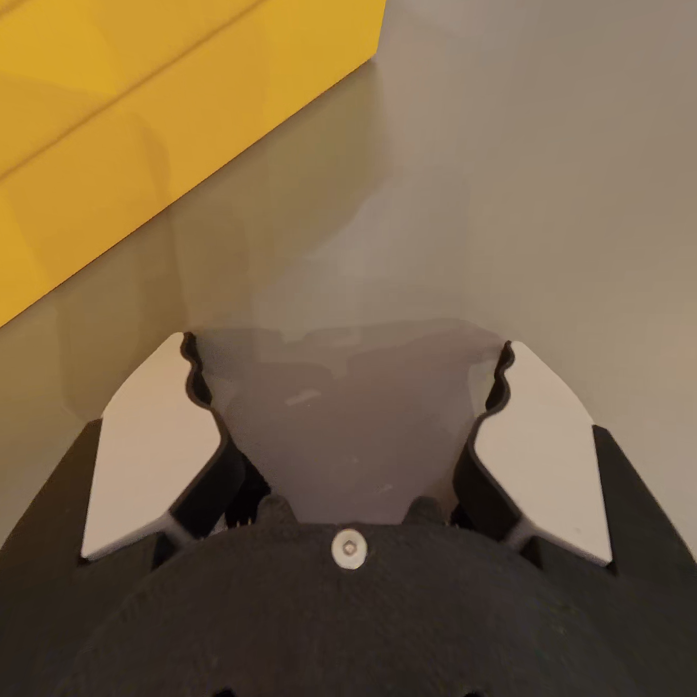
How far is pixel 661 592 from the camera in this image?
48 mm

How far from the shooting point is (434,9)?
0.517 ft

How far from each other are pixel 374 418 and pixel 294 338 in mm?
51

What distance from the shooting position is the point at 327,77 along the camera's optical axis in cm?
14.0

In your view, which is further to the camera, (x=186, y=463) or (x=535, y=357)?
(x=535, y=357)

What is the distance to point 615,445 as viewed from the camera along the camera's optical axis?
0.073 m

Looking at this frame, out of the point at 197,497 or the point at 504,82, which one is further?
the point at 504,82

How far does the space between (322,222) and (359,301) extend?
43mm

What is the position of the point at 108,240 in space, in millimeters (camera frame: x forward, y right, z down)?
(128, -105, -47)

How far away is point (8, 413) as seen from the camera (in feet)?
0.413

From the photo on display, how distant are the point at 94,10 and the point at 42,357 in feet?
0.418

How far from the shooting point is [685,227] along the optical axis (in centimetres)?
14.4

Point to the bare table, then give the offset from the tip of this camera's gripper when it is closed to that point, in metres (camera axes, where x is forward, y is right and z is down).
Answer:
[528, 188], offset (0.002, 0.089, -0.069)

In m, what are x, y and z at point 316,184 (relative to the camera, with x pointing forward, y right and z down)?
(0.143, -0.016, -0.080)

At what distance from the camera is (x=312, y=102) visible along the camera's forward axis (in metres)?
0.148

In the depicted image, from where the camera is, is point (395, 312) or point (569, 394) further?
point (395, 312)

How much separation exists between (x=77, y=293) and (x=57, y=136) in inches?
2.80

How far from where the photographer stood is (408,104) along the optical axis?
15.0 centimetres
